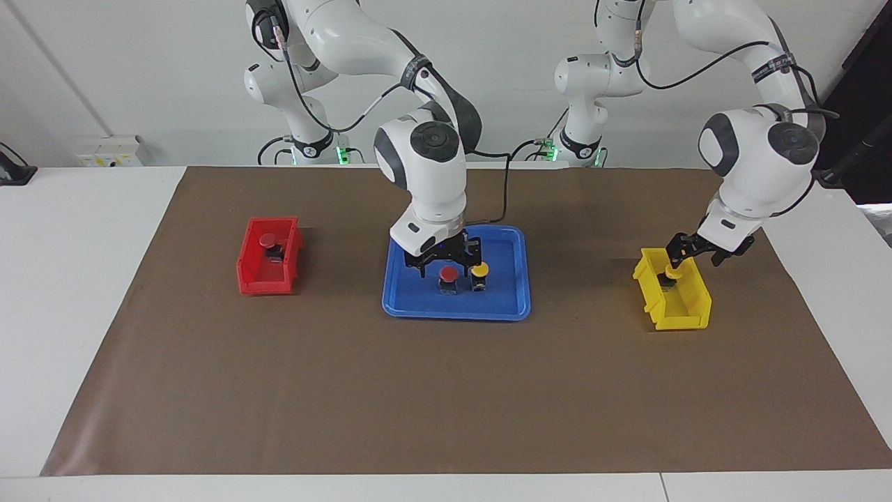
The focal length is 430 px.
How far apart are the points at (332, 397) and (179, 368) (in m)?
0.329
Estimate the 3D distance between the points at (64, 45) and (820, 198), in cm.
252.0
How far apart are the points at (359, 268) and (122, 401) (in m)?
0.536
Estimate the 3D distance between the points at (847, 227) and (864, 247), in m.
0.066
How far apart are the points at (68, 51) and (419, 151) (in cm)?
174.1
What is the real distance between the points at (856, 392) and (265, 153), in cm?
174.4
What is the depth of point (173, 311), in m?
0.963
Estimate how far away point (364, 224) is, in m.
1.117
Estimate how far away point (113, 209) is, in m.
1.131
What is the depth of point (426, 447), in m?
0.808
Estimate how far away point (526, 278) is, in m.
1.005
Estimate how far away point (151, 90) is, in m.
1.688
